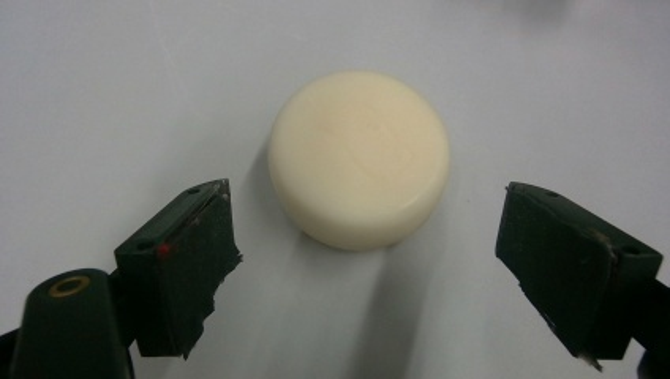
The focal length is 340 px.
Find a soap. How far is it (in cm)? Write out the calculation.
Position in the image: (359, 146)
Edges: (358, 71), (358, 250)
Size in the image = 250 - 71 = 179 px
Actual size ≈ 6.7 cm
Depth = focal length · actual size / size in the image = 340 · 6.7 / 179 = 12.7 cm
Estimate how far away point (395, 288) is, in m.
0.137
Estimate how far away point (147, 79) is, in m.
0.166
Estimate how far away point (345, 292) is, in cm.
13.6
